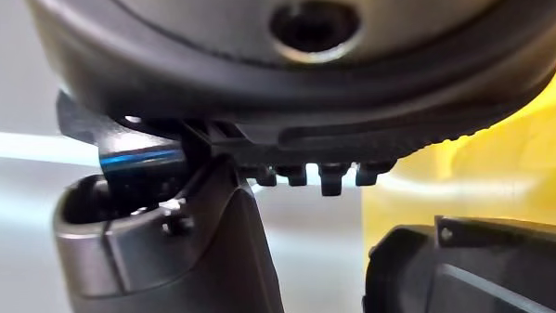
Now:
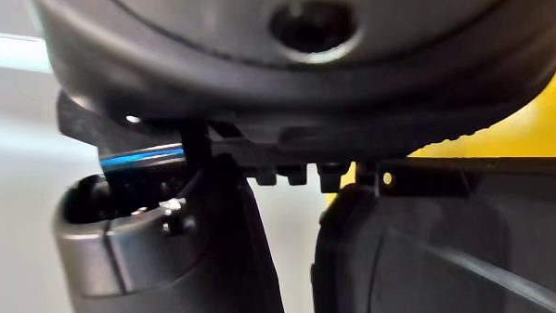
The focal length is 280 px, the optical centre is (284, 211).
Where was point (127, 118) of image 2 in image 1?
on the gripper
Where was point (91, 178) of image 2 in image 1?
on the gripper
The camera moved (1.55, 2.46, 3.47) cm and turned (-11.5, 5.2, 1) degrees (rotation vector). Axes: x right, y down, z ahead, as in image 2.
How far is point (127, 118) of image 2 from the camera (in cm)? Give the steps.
Same point in image 1: it moves with the camera, so can't triangulate
Depth by eye ≈ 6.1 cm
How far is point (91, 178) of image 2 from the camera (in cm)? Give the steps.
Same point in image 1: it moves with the camera, so can't triangulate
Depth by eye ≈ 6.6 cm
